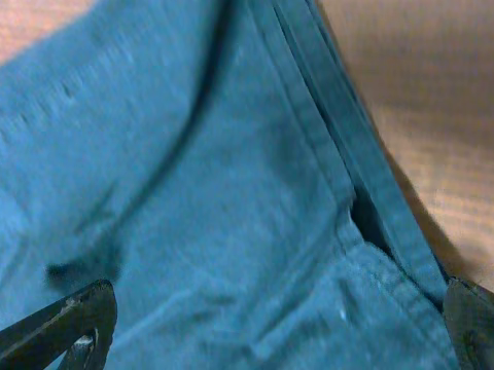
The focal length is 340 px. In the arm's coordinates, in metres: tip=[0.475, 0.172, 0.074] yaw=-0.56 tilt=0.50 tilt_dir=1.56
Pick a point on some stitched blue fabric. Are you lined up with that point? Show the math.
Stitched blue fabric: pixel (171, 170)
Going straight down, the gripper lands at: (319, 249)
Offset right in the picture ~ -0.087 m
Offset up in the picture ~ 0.041 m
Picture right, in the arm's axes = (cos(yaw), sin(yaw)) = (cos(-0.56), sin(-0.56)) = (0.847, -0.531)
Picture up, in the arm's axes = (-sin(yaw), cos(yaw)) = (0.531, 0.847)
Move = offset right * picture right + offset up * picture up = -0.087 * (0.847, -0.531) + 0.041 * (0.531, 0.847) = (-0.052, 0.081) m
Goal = tip + move = (0.475, 0.172) + (-0.052, 0.081) = (0.423, 0.253) m
Distance to move = sqrt((-0.052)**2 + 0.081**2) = 0.096 m
Lined up (within 0.02 m)? 0.096 >= 0.02, so no
